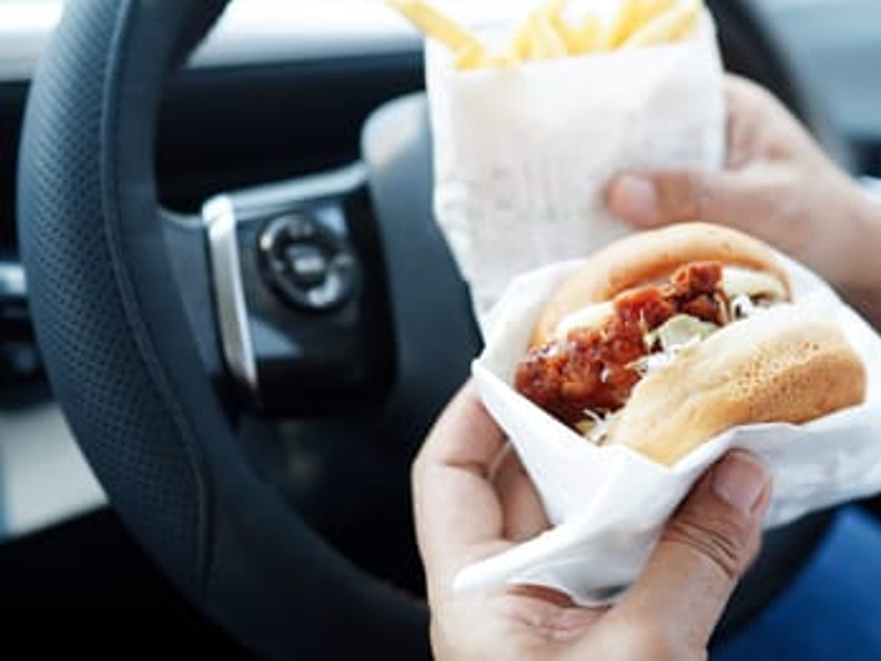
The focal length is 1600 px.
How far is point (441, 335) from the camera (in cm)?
67.9
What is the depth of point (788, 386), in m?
0.514
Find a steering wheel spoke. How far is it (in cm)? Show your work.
Pixel: (299, 295)
Edges: (284, 183), (320, 414)
Span in pixels = √((320 − 284)² + (414 − 183)²) = 234 px
Actual span ≈ 9.7 cm
Distance from the camera = focal length × actual span / span in pixels = 1600 × 9.7 / 234 = 66.3 cm
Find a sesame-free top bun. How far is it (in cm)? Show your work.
Pixel: (743, 383)
Edges: (606, 436), (849, 345)
Span in pixels = √((849 − 606)² + (436 − 345)²) = 259 px
Actual span ≈ 8.3 cm
Distance from the camera = focal length × actual span / span in pixels = 1600 × 8.3 / 259 = 51.3 cm
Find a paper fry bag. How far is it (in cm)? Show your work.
Pixel: (560, 148)
Edges: (434, 214), (720, 64)
Span in pixels = √((720 − 434)² + (214 − 64)²) = 323 px
Actual span ≈ 11.9 cm
Distance from the camera = focal length × actual span / span in pixels = 1600 × 11.9 / 323 = 58.9 cm
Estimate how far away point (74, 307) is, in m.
0.546
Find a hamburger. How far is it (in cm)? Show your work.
Pixel: (684, 343)
Edges: (527, 345), (849, 345)
Span in pixels = 849 − 527 = 322 px
Actual span ≈ 10.5 cm
Distance from the camera = focal length × actual span / span in pixels = 1600 × 10.5 / 322 = 52.2 cm
